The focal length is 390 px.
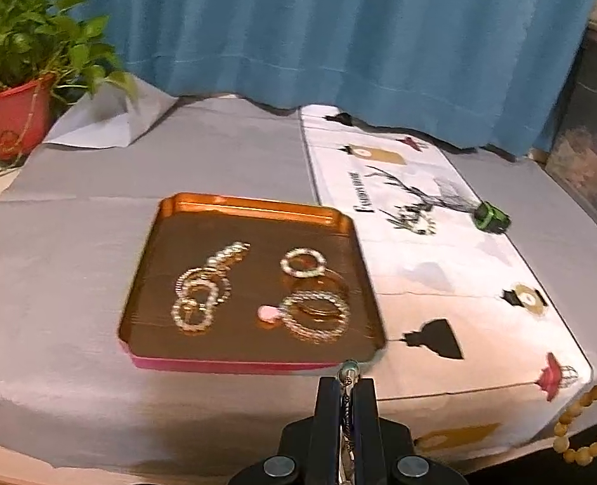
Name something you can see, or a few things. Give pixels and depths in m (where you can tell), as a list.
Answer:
- copper tray [255,210]: 0.518 m
- dark-bead bracelet [347,429]
- small pink charm [266,313]: 0.381 m
- wooden-bead bracelet [589,426]
- table [33,302]: 0.345 m

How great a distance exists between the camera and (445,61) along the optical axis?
727mm

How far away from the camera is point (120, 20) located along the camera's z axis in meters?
0.623

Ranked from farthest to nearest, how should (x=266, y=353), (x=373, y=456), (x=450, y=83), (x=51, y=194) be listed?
(x=450, y=83) > (x=51, y=194) > (x=266, y=353) > (x=373, y=456)

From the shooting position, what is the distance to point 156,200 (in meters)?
0.514

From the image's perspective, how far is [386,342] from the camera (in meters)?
0.356

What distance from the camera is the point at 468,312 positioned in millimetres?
429

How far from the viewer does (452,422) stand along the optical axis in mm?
361

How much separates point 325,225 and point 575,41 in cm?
76.4

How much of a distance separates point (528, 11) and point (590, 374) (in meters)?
0.729

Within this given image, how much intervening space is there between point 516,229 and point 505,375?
0.351 meters

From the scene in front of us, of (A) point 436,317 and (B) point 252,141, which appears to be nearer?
(A) point 436,317

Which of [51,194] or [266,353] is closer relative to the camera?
[266,353]

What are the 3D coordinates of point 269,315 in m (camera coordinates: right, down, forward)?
(-0.029, 0.071, 0.380)

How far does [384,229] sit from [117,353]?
379 millimetres

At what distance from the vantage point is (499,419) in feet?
1.235

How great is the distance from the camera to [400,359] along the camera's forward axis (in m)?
0.362

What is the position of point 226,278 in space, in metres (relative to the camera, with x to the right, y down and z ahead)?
(-0.078, 0.038, 0.418)
